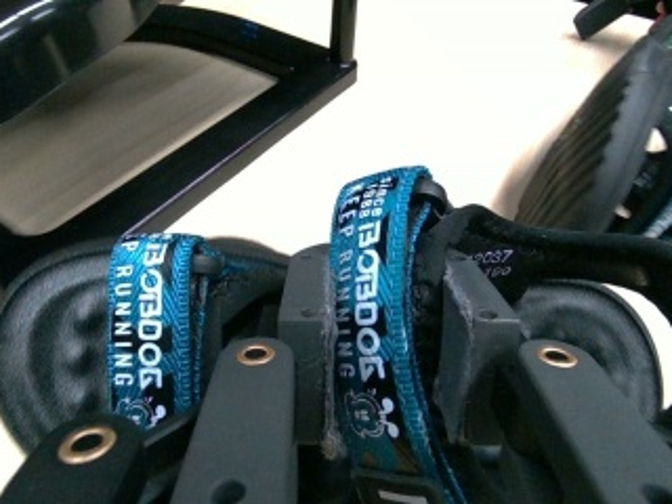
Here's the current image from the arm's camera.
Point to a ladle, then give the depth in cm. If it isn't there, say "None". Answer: None
